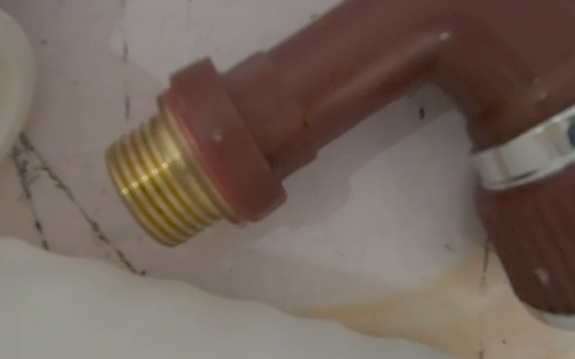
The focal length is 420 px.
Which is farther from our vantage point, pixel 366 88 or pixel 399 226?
pixel 399 226

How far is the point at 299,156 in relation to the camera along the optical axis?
0.235 ft

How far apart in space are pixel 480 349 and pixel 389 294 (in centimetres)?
2.7

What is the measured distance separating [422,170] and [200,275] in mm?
53

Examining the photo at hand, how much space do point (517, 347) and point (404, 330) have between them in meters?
0.03

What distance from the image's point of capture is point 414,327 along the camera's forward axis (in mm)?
95

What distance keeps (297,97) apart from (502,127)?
3.4cm

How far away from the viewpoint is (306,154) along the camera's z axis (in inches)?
2.86

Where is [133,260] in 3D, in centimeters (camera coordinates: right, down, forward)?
(-3.2, 1.6, 9.1)

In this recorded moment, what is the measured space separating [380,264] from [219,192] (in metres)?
0.04

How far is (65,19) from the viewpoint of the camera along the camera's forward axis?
0.09 m

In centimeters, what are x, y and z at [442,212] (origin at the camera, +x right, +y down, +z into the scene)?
(3.5, 0.7, 9.3)

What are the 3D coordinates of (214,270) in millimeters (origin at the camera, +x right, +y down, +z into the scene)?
(-15, 18, 91)

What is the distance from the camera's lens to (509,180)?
0.227 ft

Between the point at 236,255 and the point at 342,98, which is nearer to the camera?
the point at 342,98

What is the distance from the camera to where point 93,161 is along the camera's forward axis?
89 millimetres

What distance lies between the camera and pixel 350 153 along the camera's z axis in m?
0.09

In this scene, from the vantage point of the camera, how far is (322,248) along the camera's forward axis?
0.09 m

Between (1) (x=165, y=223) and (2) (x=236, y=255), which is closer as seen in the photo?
(1) (x=165, y=223)

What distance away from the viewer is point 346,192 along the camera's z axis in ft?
0.30
